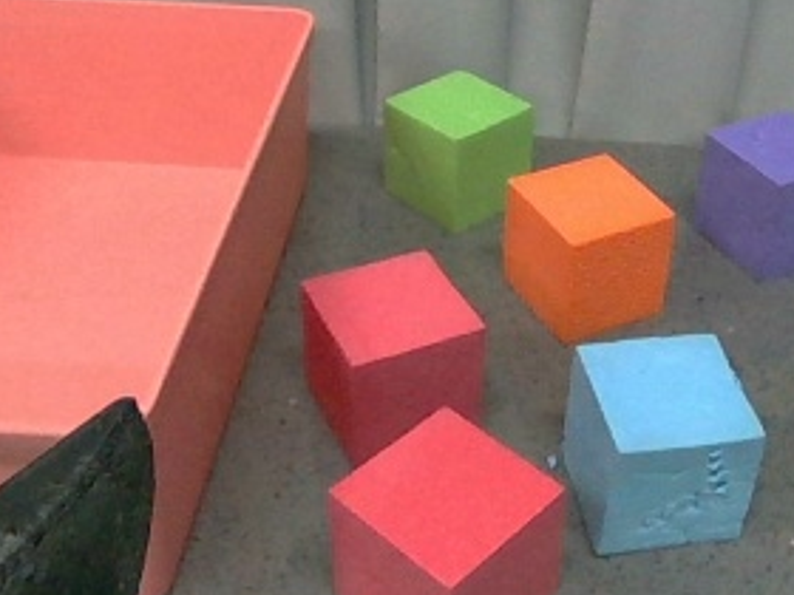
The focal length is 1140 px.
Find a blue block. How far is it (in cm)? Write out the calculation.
Pixel: (662, 426)
Opposite edges: (652, 337), (673, 546)
Apparent size = √((673 - 652)² + (546 - 337)²) = 210 px
True size ≈ 8.2 cm
Depth = focal length · true size / apparent size = 1140 · 8.2 / 210 = 44.5 cm
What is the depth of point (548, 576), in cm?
41.3
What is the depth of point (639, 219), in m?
0.54
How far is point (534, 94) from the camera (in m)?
0.72
